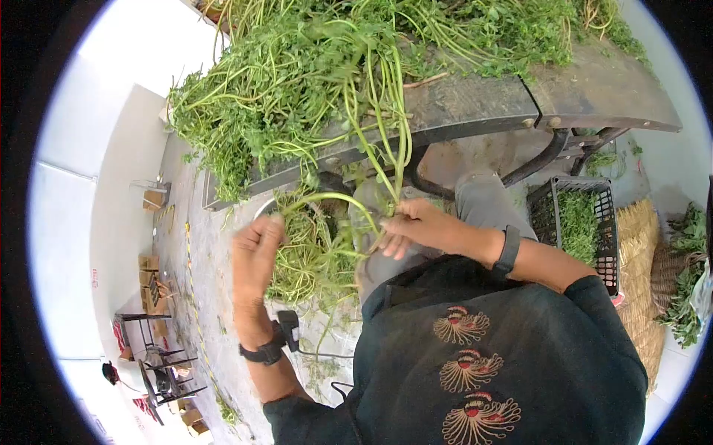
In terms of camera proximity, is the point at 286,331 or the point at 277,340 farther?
the point at 286,331

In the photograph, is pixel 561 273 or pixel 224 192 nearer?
pixel 561 273

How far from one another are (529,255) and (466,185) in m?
0.301

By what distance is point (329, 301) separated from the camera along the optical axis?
1095mm

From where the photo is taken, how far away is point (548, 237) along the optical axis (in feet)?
2.410

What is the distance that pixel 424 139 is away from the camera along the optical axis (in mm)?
312

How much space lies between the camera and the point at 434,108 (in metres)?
0.295

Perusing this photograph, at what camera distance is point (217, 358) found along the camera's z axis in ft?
4.478

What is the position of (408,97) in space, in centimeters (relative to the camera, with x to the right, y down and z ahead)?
(4.7, -19.9, 30.9)

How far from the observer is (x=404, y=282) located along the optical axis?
0.389 m

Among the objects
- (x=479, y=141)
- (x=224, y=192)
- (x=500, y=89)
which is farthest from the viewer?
(x=479, y=141)

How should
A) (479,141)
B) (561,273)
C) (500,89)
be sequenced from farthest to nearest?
(479,141) → (500,89) → (561,273)

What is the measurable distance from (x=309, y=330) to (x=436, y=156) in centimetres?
114.7

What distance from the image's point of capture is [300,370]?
1.099 m

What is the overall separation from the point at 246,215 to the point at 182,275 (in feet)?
3.741

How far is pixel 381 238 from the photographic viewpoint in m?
0.347

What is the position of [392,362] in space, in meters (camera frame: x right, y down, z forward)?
(0.017, 0.150, 0.220)

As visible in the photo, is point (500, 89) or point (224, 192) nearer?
point (500, 89)

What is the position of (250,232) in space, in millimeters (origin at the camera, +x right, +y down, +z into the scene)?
(-151, 6, 241)

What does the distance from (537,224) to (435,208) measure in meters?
0.833

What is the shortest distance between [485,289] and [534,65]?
0.399 meters

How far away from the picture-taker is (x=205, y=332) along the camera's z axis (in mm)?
1411

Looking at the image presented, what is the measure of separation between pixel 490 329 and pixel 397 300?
0.167 m
